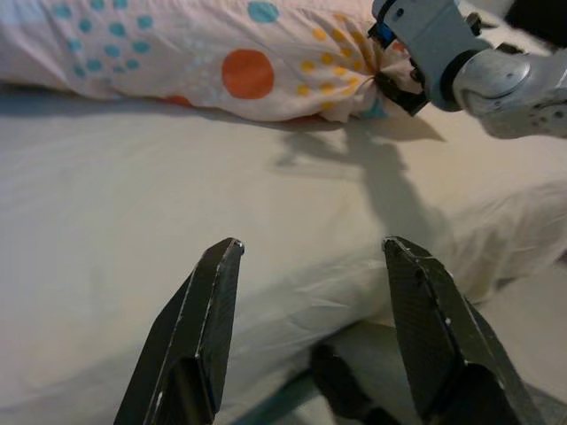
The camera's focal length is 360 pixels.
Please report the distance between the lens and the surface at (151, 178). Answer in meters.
0.349 m.

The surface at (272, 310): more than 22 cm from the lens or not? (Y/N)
Y.

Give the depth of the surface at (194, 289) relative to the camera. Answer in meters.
0.081 m.

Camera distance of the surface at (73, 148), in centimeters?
36.7 cm.

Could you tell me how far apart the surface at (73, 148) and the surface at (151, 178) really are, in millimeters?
93 mm.

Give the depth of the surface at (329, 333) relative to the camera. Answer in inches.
13.8 in.

